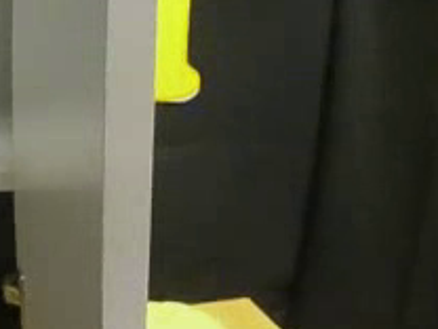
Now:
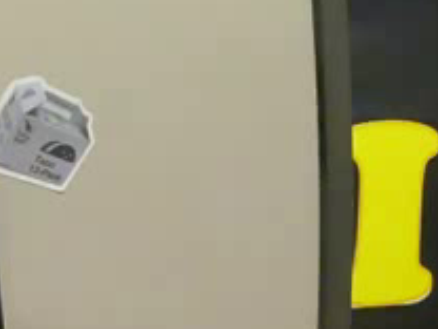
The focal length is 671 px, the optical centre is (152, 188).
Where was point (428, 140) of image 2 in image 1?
out of view
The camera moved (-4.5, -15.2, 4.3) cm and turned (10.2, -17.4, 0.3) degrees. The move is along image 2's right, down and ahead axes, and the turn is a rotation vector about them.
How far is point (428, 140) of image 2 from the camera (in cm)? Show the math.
Same point in image 1: out of view, so can't triangulate
Depth by eye: about 95.2 cm
